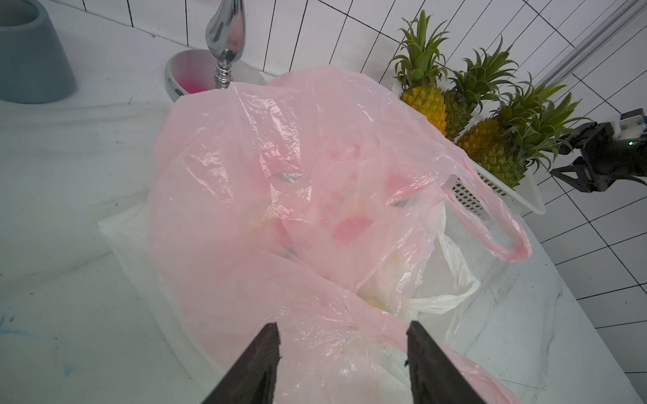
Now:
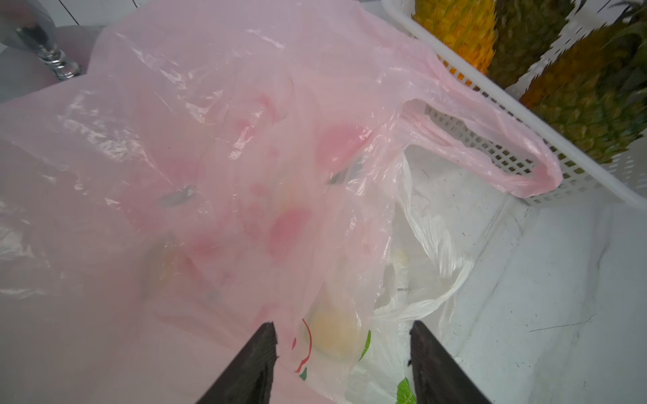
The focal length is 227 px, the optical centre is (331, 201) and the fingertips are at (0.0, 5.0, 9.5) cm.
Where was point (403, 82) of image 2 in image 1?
[451, 164]
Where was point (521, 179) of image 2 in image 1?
[505, 248]
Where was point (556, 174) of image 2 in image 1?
[529, 248]
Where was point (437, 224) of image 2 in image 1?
[458, 252]
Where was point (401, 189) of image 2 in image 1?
[440, 223]
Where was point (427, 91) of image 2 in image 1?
[462, 174]
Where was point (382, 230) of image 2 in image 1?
[428, 240]
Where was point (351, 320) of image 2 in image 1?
[392, 301]
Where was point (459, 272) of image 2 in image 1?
[472, 284]
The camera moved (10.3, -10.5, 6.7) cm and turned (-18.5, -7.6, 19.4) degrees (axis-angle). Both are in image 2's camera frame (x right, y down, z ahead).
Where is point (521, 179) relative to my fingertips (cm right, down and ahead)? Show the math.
Match in image 1: (505, 248)
Lens distortion: small, but non-square pixels can throw off triangulation
Depth: about 20.4 cm
Right of the camera = (x - centre x) * depth / focal length = (521 - 331) * 20.4 / 227 = 17.1 cm
Down from the camera = (y - centre y) * depth / focal length = (179 - 201) * 20.4 / 227 = -2.0 cm
From the fingertips = (right, down, depth) - fingertips = (17.1, -2.0, 20.4) - (0.0, 5.0, 9.5) = (17.1, -7.0, 10.9) cm
Is that point where the fingertips would close? no
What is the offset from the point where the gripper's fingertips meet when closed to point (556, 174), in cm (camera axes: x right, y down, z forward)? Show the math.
Match in image 1: (529, 248)
Lens distortion: small, but non-square pixels can throw off triangulation
Depth: about 17.9 cm
Right of the camera = (x - centre x) * depth / focal length = (556 - 331) * 17.9 / 227 = 17.7 cm
Down from the camera = (y - centre y) * depth / focal length = (174 - 201) * 17.9 / 227 = -2.1 cm
From the fingertips = (right, down, depth) - fingertips = (17.7, -2.1, 17.9) - (0.0, 5.0, 9.5) = (17.7, -7.1, 8.4) cm
Is that point where the fingertips would close? no
